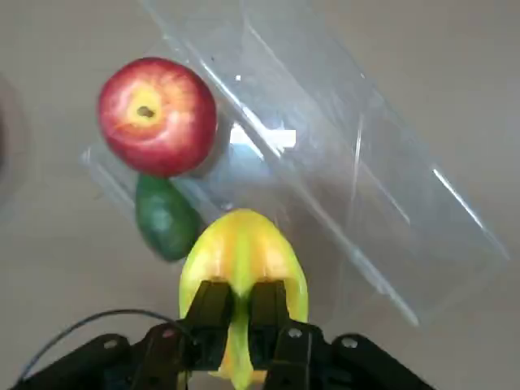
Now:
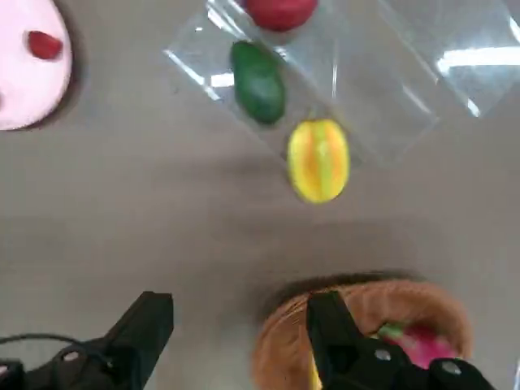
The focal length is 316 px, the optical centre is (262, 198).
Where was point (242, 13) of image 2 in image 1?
hidden
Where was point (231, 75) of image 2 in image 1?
hidden
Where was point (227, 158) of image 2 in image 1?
[146, 277]
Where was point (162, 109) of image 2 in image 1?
[79, 213]
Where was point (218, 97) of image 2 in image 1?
hidden
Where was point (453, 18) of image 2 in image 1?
[430, 153]
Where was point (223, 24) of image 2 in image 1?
hidden
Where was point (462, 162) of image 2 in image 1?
[440, 325]
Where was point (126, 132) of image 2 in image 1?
[38, 232]
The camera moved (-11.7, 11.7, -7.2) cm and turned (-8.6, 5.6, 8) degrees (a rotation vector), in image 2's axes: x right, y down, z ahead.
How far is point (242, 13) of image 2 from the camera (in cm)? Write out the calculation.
Match in image 1: hidden, so can't triangulate
Depth by eye ≈ 39.5 cm
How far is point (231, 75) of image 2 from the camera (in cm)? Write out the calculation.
Match in image 1: hidden, so can't triangulate
Depth by eye ≈ 41.4 cm
